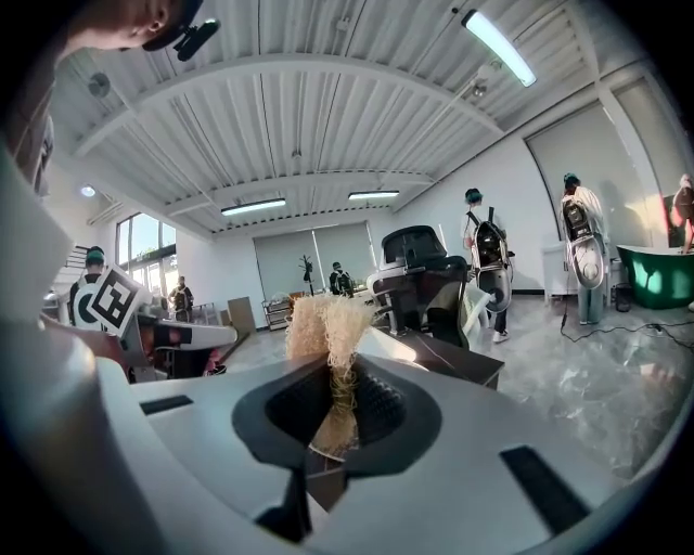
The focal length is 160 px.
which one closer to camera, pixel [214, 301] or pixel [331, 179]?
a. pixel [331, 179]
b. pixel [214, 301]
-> a
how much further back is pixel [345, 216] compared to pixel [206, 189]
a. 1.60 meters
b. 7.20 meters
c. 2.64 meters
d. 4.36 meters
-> c
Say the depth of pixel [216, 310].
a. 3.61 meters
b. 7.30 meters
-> a
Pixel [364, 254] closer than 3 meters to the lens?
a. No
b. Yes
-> a
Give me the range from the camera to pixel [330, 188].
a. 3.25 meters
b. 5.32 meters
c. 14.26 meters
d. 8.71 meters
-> a
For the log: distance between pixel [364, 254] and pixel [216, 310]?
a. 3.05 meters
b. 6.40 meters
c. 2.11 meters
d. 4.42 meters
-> d
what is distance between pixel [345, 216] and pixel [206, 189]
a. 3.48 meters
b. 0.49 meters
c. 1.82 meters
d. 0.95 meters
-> a
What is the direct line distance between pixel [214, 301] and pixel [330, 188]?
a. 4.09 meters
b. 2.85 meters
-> a
